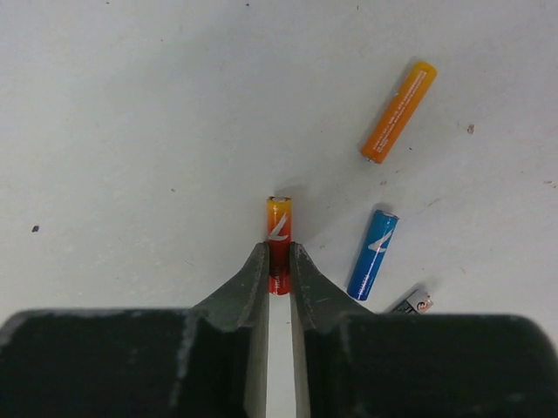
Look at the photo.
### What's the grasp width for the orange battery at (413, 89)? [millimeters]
It's about 10 mm across.

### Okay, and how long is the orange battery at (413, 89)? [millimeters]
Around 43 mm long.

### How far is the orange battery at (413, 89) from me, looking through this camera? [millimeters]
The orange battery at (413, 89) sits about 135 mm away.

